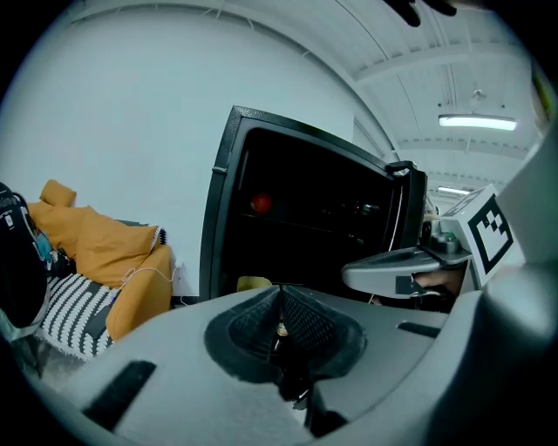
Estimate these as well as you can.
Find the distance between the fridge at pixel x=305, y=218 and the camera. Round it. 48 cm.
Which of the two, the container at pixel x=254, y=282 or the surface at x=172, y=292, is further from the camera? The surface at x=172, y=292, by depth.
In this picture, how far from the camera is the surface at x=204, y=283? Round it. It's roughly 19 cm from the lens.
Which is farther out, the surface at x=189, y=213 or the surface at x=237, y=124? The farther one is the surface at x=189, y=213.
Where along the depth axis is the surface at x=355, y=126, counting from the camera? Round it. The camera is 153 cm from the surface at x=355, y=126.
